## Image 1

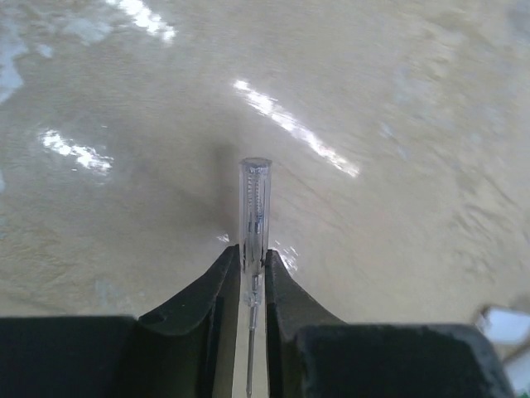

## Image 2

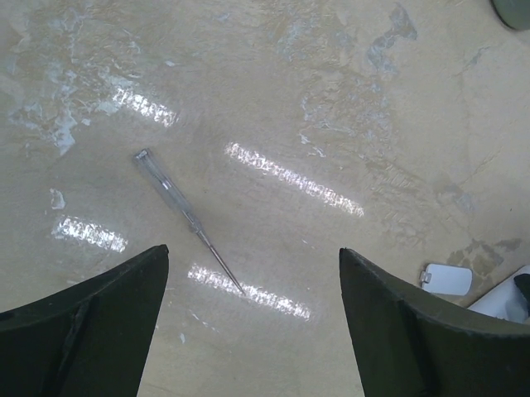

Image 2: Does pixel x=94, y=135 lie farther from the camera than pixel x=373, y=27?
No.
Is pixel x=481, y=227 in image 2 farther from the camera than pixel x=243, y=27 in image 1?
Yes.
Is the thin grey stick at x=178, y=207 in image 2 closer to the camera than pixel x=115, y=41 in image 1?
No.
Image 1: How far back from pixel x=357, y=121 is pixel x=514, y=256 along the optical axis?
About 6.4 cm.
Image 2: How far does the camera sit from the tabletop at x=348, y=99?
About 26.7 cm.
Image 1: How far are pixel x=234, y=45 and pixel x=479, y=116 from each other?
About 14.6 cm.
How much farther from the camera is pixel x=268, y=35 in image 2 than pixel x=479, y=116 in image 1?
6.0 cm.
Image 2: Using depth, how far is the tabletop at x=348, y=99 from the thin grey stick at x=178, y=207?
About 16.2 cm.
